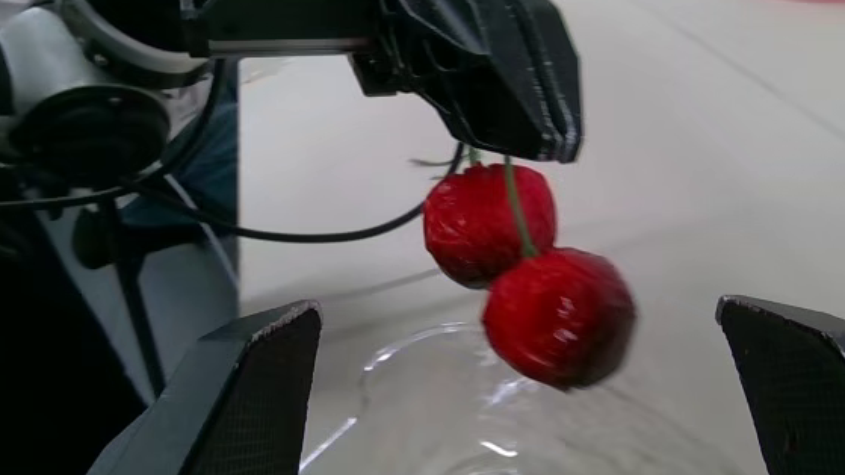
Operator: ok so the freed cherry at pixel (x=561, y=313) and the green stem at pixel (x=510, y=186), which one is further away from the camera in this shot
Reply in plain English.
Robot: Of the freed cherry at pixel (x=561, y=313) and the green stem at pixel (x=510, y=186), the one with the larger depth is the green stem.
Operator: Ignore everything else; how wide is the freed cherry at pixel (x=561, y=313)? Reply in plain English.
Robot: The freed cherry at pixel (x=561, y=313) is roughly 2.6 cm across.
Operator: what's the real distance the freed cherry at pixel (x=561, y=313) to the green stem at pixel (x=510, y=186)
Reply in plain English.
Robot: The actual distance between the freed cherry at pixel (x=561, y=313) and the green stem at pixel (x=510, y=186) is close to 3.4 cm.
